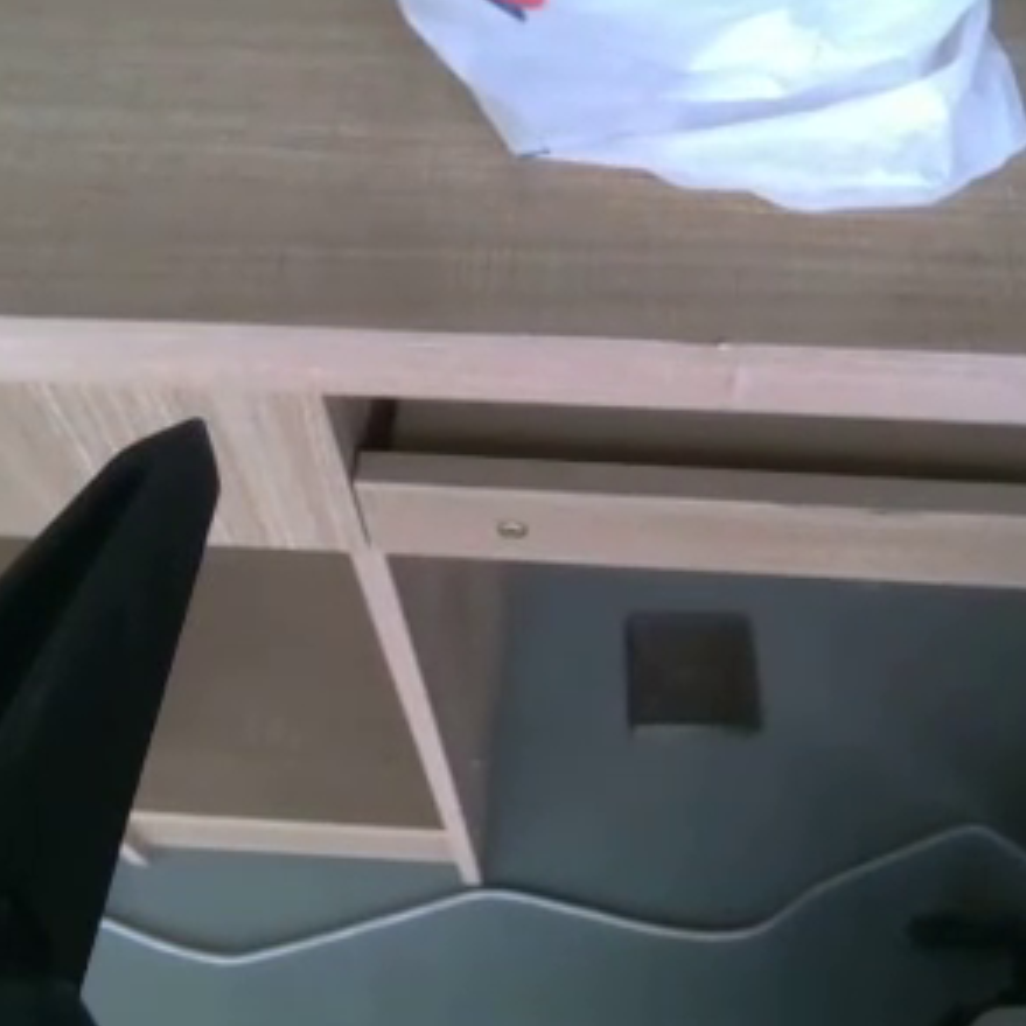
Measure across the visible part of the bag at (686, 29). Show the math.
Actual size ≈ 14.0 cm
Edge pixels: (414, 29), (989, 29)
Size in pixels = 989 − 414 = 575 px
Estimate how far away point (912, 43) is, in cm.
26.2
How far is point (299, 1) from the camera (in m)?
0.357
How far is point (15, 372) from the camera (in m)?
0.314
